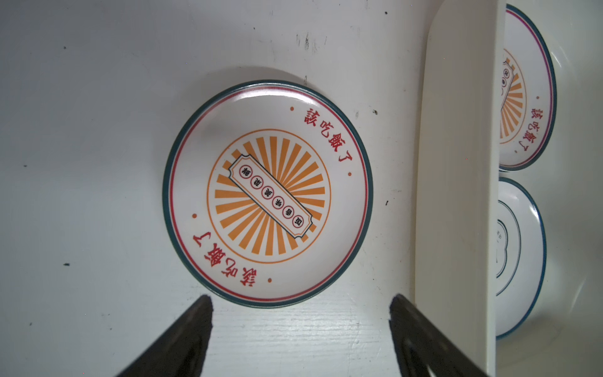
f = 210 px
**distance camera the plastic bin at 457,195
A. 29 cm B. 48 cm C. 77 cm D. 18 cm**
D. 18 cm

**What's the camera's distance to the single plate at 267,192?
A. 3 cm B. 11 cm C. 6 cm D. 19 cm**
D. 19 cm

**Gripper aimed at the single plate at 267,192, within 4 cm?
A. No B. Yes**
B. Yes

**What is the lateral distance, with direction, from the gripper tips to the plastic bin at 457,195?
A. right 14 cm B. left 14 cm**
A. right 14 cm

